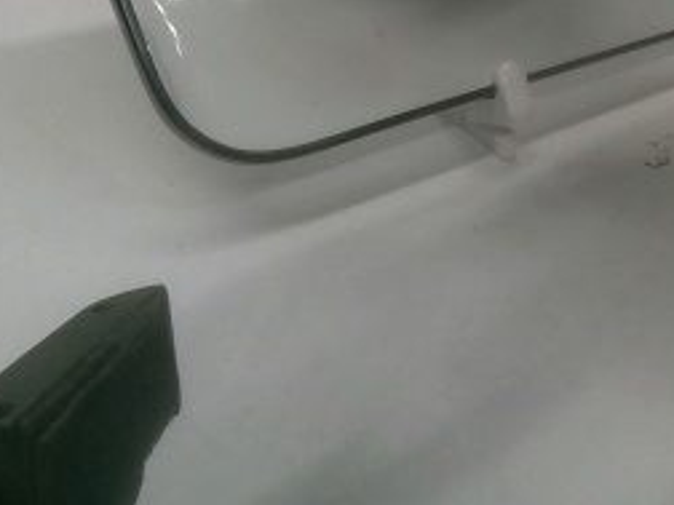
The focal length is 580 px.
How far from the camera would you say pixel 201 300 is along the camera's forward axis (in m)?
0.180

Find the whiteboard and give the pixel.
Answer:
(373, 44)

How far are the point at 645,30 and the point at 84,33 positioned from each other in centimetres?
25.0

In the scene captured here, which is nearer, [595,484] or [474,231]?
[595,484]

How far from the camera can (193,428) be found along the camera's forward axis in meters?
0.152

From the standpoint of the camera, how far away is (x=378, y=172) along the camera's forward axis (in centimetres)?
22.2

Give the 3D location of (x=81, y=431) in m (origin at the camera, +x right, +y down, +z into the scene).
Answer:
(-0.030, 0.021, 0.071)

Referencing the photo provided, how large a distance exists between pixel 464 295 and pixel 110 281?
0.110 meters

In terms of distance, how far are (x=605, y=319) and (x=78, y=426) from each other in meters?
0.160

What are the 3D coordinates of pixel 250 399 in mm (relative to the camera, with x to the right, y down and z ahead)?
(-23, 40, 158)

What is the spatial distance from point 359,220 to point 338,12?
0.221 feet

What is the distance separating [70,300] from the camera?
17.8 centimetres

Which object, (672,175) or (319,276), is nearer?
(319,276)

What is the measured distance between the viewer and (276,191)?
0.213 meters

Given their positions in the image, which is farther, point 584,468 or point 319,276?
point 319,276

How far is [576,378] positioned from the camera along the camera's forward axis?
0.542ft

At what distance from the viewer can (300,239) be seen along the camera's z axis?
198mm

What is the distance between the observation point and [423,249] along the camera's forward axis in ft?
0.646
